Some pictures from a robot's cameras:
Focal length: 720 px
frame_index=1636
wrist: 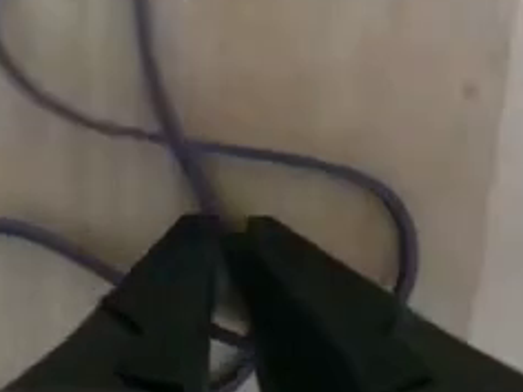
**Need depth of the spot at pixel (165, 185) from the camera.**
0.077 metres

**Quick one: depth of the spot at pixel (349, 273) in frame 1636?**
0.085 metres

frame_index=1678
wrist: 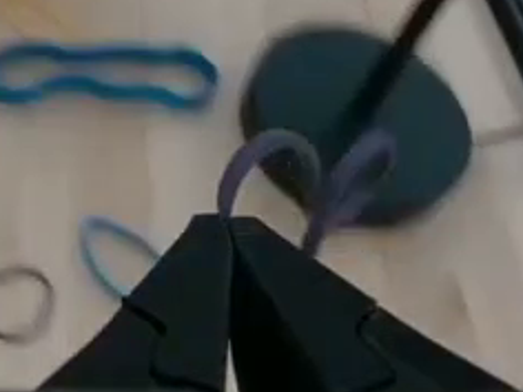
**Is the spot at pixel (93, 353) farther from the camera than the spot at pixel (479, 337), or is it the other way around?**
The spot at pixel (479, 337)

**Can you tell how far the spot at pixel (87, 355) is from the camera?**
0.065 metres

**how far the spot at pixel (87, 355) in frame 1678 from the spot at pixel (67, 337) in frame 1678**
0.315 metres

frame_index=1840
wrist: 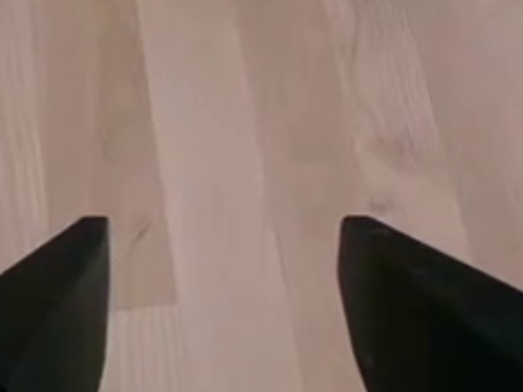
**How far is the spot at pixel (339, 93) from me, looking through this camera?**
0.337 metres

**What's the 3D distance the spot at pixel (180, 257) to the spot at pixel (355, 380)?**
0.085 metres

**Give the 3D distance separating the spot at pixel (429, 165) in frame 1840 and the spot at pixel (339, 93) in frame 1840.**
0.052 metres

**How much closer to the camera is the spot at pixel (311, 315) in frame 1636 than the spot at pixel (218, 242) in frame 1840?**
0.218 metres

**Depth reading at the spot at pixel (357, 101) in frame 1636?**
0.080 metres

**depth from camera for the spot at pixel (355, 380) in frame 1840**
0.301 metres

